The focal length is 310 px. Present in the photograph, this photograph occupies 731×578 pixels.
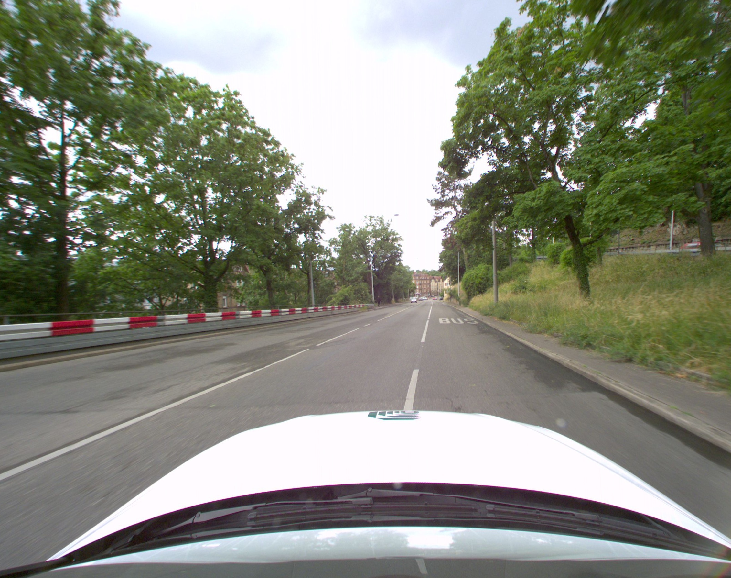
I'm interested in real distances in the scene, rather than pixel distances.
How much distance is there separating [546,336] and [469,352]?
4.01m

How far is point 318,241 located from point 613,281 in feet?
82.8

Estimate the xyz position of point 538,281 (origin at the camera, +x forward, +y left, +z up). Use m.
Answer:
(31.63, -18.32, 0.78)

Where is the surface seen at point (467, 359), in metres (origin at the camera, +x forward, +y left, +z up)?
(7.46, -2.51, -1.68)

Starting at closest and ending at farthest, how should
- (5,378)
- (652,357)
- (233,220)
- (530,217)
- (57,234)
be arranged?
(652,357) < (5,378) < (57,234) < (530,217) < (233,220)

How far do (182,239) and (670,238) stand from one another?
50.3 metres

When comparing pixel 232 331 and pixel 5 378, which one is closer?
pixel 5 378

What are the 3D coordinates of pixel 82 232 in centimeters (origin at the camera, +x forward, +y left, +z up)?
(1329, 1106, 218)

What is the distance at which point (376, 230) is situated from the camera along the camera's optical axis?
182ft

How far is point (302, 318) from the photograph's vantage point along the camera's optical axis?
21345 mm

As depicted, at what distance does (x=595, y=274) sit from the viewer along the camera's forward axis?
84.6ft

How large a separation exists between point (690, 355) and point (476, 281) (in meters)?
34.7

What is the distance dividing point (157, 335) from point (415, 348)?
26.9ft

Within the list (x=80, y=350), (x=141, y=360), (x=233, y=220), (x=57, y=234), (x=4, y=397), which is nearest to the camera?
(x=4, y=397)

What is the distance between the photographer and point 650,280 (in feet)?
56.0

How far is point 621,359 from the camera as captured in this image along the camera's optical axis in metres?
6.26

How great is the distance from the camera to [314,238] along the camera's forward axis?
31411mm

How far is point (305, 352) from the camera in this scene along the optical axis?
341 inches

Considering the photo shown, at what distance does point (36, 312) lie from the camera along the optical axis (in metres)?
10.2

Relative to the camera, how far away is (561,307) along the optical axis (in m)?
11.6

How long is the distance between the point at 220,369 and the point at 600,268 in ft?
100

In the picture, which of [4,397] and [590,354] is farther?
[590,354]

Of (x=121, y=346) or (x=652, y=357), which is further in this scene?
(x=121, y=346)
